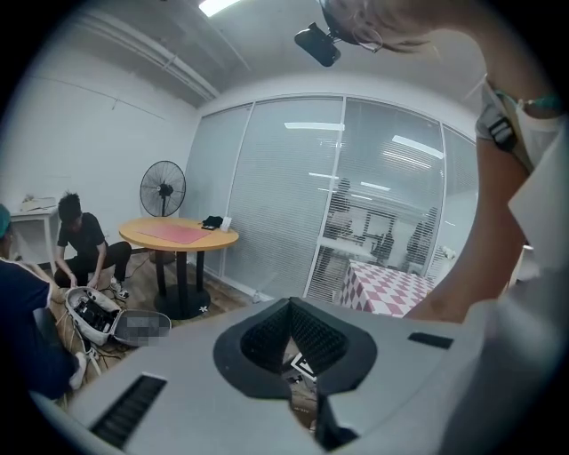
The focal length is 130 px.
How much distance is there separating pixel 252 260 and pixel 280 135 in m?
1.387

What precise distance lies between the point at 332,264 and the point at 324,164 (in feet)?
2.983

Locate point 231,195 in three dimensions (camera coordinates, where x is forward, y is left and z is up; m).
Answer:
(1.469, 0.636, 0.398)

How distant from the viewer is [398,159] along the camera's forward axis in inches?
35.94

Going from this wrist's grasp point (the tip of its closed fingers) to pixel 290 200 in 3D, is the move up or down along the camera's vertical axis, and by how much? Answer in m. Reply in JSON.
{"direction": "up", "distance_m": 0.327}

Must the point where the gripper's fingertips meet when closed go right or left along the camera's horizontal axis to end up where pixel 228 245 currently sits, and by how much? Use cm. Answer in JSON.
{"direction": "left", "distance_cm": 41.2}

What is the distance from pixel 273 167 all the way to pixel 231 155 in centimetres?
62.4

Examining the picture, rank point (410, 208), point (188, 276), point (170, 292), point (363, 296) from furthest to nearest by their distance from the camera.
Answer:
point (188, 276) → point (170, 292) → point (410, 208) → point (363, 296)

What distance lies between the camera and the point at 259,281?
1404 mm

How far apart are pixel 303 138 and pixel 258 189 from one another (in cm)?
69.9

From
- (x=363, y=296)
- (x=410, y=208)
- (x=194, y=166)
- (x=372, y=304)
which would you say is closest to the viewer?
(x=372, y=304)

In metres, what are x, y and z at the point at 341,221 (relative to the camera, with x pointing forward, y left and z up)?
(1.122, -0.485, 0.065)

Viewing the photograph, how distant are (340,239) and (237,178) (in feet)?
4.165

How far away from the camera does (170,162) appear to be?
141.1cm

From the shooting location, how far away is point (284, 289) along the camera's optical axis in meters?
1.308

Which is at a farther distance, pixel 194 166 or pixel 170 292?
pixel 194 166

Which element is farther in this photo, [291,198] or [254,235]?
[254,235]

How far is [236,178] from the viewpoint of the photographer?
4.714 feet

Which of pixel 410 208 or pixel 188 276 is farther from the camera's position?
pixel 188 276

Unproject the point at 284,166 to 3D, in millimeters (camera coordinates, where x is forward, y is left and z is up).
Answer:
(1254, 23, 621)

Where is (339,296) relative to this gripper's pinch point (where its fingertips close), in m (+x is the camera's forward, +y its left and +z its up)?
(0.846, -0.409, -0.479)

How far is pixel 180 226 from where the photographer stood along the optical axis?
38.97 inches

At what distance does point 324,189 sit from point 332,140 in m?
0.492

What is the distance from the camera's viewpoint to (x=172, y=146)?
60.49 inches

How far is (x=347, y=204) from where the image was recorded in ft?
3.603

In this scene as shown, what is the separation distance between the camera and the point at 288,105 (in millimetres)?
1203

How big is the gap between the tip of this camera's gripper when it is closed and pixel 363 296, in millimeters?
586
